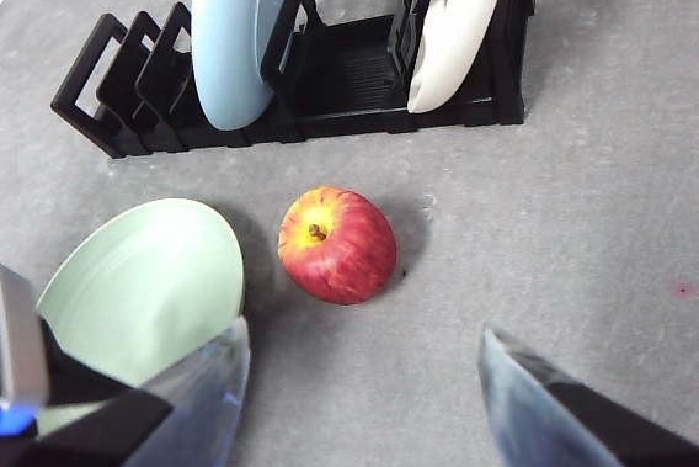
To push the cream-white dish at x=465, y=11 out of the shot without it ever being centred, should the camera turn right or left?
left
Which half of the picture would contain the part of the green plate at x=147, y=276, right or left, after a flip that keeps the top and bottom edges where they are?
right
